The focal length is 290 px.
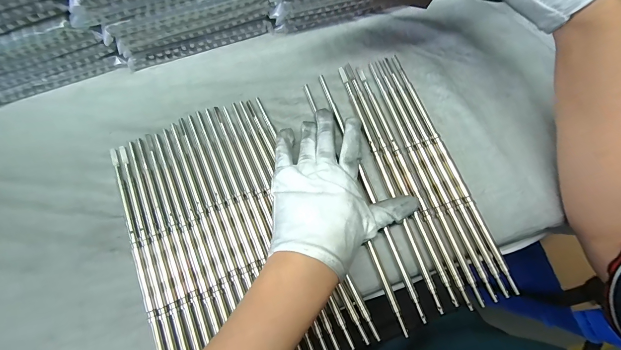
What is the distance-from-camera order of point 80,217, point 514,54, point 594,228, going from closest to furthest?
point 594,228 → point 80,217 → point 514,54

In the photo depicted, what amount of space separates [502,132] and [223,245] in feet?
0.998

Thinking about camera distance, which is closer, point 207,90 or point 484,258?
point 484,258

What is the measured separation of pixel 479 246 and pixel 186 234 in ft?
0.910

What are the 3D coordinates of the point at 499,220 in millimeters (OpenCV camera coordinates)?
(182, 44, 281)

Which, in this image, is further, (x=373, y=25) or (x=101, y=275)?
(x=373, y=25)

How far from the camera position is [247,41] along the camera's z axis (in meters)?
0.347

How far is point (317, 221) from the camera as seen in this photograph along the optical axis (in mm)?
229

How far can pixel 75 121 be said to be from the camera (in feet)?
1.051

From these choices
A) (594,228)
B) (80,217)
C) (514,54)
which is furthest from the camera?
(514,54)

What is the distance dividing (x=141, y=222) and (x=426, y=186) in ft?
0.928

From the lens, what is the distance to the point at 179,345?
0.839ft

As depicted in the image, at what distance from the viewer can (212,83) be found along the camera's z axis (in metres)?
0.332

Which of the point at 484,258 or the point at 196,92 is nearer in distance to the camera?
the point at 484,258

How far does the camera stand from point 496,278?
0.261 meters

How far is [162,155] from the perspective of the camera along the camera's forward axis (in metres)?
0.305

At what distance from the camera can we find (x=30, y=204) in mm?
294

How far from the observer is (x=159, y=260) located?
0.273 m

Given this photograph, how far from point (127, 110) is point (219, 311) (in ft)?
0.784

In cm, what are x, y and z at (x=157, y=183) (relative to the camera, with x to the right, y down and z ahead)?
(-15.6, 0.9, 29.6)

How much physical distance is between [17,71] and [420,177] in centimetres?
43.2

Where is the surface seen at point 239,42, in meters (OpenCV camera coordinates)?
(-0.085, -0.158, 0.347)

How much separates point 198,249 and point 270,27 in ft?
0.853
